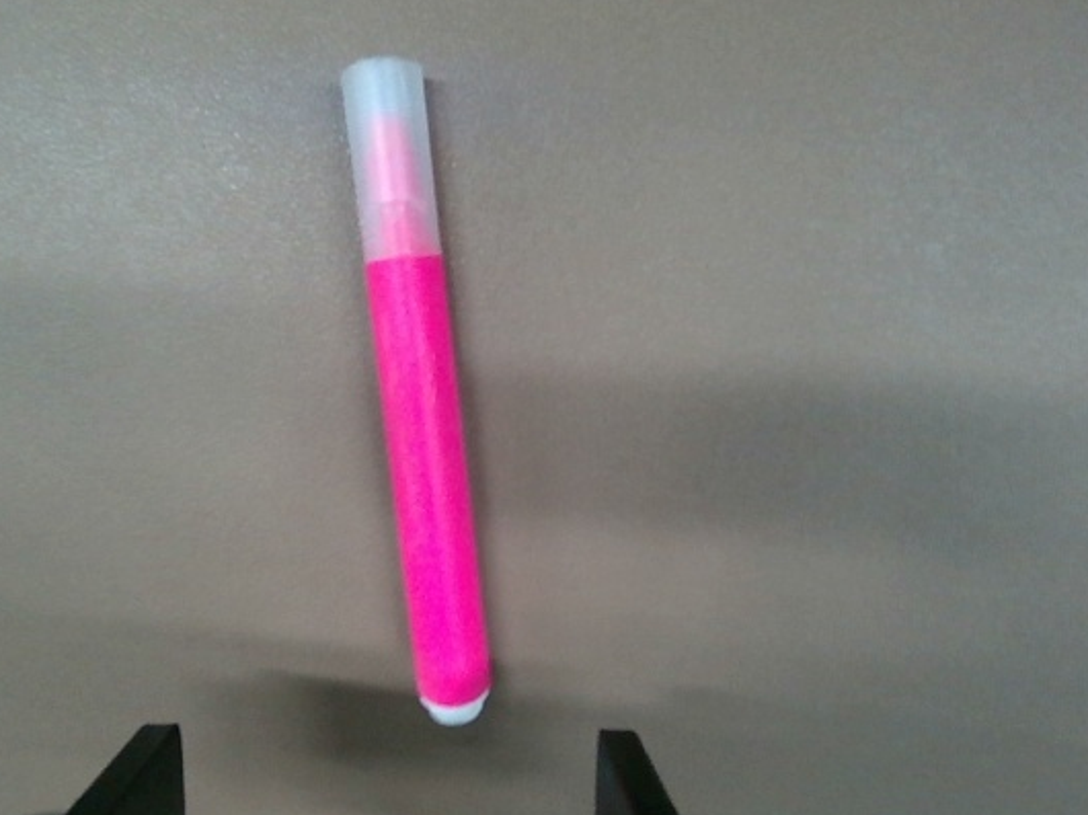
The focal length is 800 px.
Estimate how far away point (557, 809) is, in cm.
18.5
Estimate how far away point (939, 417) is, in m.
0.160
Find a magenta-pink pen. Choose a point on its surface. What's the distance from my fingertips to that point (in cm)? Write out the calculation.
Where the fingertips would meet: pixel (398, 756), depth ~ 16.4 cm
Magenta-pink pen: pixel (384, 89), depth ~ 14.3 cm
Forward = object depth - fingertip depth = 14.3 - 16.4 = -2.1 cm
Right of the fingertips ~ -0.1 cm
Down from the fingertips ~ -12.8 cm
Straight-line distance = sqrt(forward**2 + right**2 + down**2) = sqrt((-2.1)**2 + (-0.1)**2 + (-12.8)**2) = 13.0 cm
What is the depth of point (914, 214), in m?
0.153
